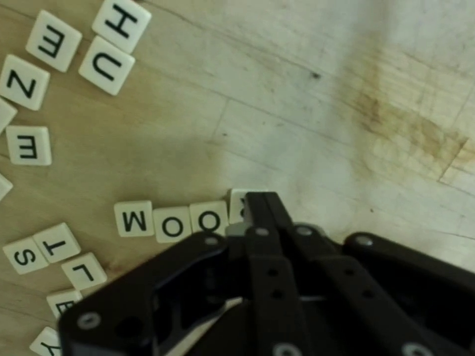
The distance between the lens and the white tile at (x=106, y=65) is 0.155 meters.
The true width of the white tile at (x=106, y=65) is 0.019 meters.
